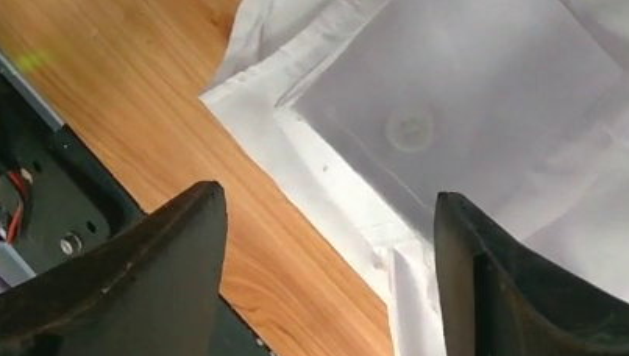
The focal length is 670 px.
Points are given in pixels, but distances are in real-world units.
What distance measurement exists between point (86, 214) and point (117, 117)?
59mm

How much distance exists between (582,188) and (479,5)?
0.171 feet

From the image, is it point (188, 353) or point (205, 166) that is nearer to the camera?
point (188, 353)

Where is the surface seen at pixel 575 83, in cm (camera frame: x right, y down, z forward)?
(6.3, -2.3, 15.8)

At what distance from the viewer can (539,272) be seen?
0.308 feet

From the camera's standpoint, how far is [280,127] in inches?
8.72

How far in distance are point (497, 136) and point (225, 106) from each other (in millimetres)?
100

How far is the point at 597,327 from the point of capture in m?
0.071

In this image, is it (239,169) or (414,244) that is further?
(239,169)

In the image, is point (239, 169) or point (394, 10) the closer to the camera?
point (394, 10)

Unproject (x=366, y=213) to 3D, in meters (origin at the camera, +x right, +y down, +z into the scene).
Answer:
(0.017, 0.011, 0.214)

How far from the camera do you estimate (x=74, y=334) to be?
7.6 cm

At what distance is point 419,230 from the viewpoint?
0.523ft

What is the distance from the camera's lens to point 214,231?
0.138 m

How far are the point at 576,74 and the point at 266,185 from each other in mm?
134

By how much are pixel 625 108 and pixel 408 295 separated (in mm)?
98

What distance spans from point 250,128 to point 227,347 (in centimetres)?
14.0

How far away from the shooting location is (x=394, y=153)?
16.0 centimetres

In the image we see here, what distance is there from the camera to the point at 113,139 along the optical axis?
30.3cm

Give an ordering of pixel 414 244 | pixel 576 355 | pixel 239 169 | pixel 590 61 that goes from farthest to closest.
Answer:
pixel 239 169 > pixel 414 244 > pixel 590 61 > pixel 576 355

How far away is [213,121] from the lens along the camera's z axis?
0.260m

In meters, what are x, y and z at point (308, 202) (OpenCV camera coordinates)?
(-0.002, 0.008, 0.229)

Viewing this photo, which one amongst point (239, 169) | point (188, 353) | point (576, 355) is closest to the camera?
point (576, 355)
